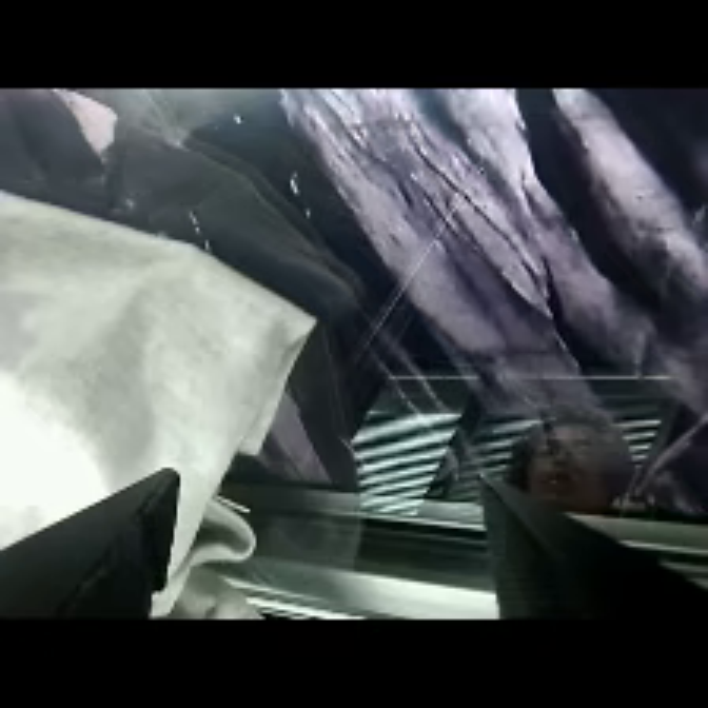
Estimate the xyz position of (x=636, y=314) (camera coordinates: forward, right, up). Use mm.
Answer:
(204, 92, 22)

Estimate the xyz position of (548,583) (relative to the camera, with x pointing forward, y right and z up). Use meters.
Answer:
(0.128, 0.042, -0.033)

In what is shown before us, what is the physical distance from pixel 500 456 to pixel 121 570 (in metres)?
0.160

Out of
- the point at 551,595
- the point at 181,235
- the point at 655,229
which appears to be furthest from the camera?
the point at 181,235

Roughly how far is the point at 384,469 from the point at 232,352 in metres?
0.089

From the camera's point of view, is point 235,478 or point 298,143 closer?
point 298,143

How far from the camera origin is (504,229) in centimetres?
20.6

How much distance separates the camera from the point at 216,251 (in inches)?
10.06

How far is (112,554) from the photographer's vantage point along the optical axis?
5.04 inches

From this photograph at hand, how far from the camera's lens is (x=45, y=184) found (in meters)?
0.270

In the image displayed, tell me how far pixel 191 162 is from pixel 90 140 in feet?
0.133

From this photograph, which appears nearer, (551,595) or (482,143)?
(551,595)

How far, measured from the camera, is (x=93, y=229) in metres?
0.245

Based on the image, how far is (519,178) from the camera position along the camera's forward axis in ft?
0.641

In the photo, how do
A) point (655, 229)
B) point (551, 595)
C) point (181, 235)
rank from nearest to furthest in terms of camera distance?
point (551, 595), point (655, 229), point (181, 235)

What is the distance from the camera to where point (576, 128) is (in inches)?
7.16

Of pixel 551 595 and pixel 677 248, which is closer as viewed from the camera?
pixel 551 595

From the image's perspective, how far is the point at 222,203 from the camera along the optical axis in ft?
0.795

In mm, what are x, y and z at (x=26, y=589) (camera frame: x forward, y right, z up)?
(104, -40, -28)

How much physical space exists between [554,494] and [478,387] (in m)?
0.050

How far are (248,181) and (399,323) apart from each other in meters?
0.068

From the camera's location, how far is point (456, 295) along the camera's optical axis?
8.89 inches

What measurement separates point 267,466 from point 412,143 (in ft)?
0.514
